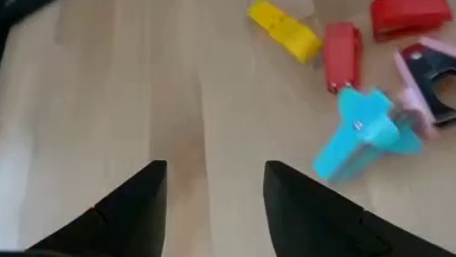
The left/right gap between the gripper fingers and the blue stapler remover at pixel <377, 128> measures 80mm right.
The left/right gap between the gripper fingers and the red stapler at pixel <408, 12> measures 115mm right.
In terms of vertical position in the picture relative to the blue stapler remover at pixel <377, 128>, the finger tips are further down.
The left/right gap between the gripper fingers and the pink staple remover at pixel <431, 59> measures 121mm right.
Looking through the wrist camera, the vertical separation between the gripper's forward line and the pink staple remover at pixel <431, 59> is 13mm up.
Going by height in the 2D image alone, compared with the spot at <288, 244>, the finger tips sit higher.
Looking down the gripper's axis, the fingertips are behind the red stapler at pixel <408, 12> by 119mm.
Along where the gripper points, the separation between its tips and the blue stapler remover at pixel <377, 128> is 65mm.
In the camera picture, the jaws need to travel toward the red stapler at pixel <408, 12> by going up.
